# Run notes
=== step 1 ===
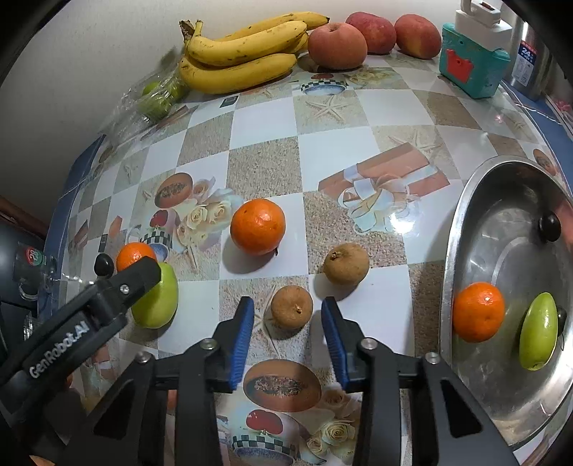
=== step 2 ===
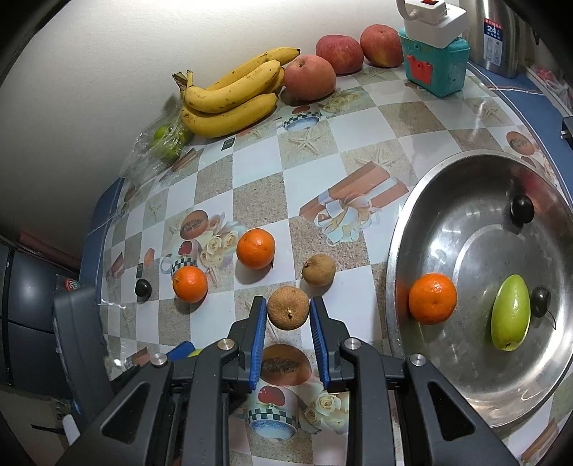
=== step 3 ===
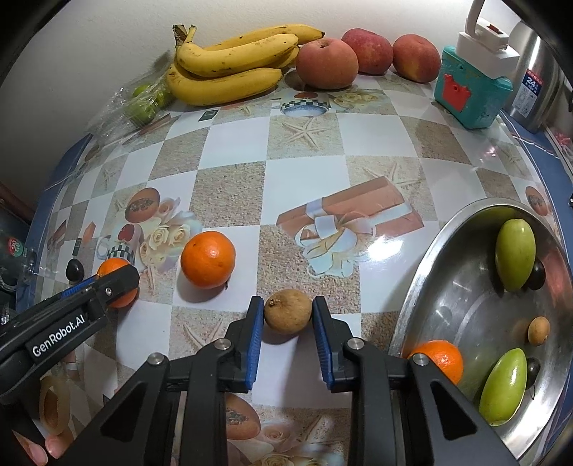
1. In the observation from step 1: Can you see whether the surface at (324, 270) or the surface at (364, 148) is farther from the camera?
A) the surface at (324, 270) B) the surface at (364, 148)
B
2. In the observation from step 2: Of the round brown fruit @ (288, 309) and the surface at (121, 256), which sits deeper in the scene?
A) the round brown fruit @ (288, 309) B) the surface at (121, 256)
B
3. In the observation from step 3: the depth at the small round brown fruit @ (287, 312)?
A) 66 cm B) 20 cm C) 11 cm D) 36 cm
C
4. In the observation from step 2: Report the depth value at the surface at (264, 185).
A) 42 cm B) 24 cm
B
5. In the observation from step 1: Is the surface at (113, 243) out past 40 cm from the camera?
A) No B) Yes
A
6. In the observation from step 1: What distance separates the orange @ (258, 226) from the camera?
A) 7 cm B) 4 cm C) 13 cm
C
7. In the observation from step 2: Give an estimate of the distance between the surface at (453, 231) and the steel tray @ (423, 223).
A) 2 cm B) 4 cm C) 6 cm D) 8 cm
B
